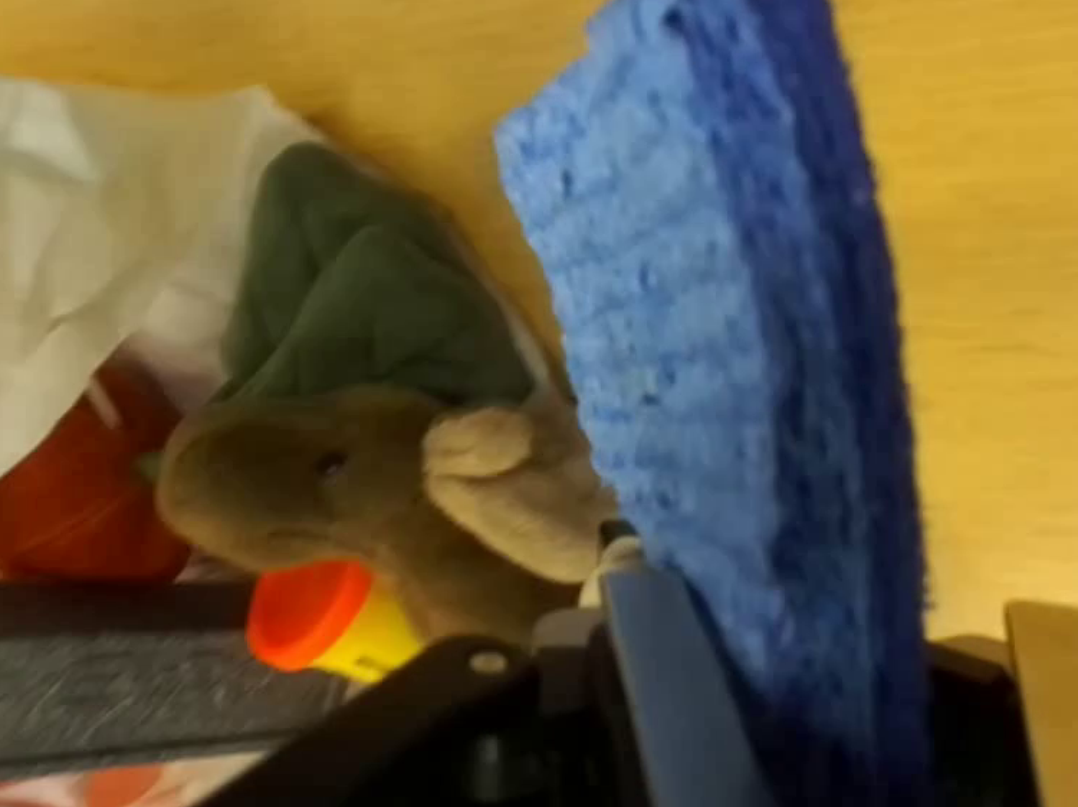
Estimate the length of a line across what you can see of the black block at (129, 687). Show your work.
Physical size: about 5.4 cm
Edges: (118, 581), (137, 764)
Size in the image = sqrt((137 - 118)^2 + (764 - 581)^2) = 184 px
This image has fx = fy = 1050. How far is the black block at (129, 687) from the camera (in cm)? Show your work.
Depth = focal length * physical size / size in the image = 1050 * 5.4 / 184 = 30.8 cm
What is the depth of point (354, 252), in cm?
26.4
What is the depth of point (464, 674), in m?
0.116
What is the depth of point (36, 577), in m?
0.300
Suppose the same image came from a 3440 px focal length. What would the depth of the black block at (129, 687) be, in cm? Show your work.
Depth = focal length * physical size / size in the image = 3440 * 5.4 / 184 = 101.0 cm
